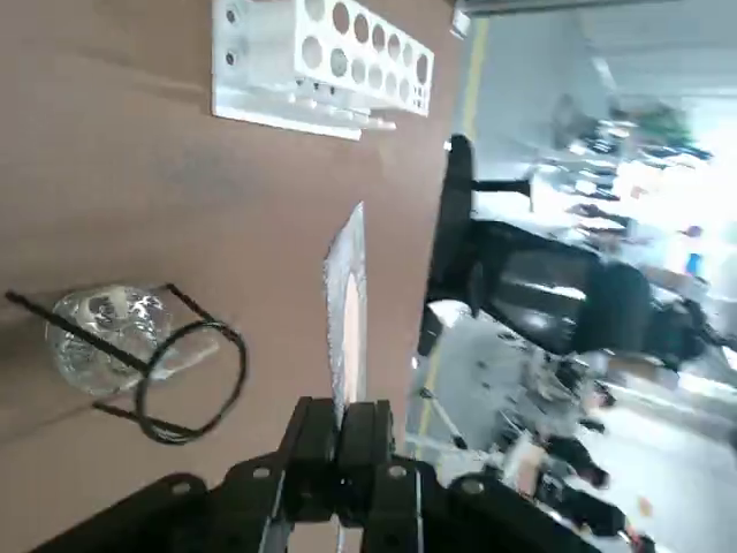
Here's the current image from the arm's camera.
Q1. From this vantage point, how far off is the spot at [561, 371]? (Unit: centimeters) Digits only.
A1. 507.2

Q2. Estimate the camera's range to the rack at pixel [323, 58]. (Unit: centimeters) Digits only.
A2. 34.6

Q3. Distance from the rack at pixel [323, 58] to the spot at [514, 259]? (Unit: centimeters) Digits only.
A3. 158.6

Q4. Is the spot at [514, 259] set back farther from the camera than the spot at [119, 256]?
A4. yes

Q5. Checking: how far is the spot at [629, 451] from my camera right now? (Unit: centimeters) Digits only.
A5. 548.1

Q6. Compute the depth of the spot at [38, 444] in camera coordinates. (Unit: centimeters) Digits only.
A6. 32.4

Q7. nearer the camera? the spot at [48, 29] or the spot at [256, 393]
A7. spot at [48, 29]

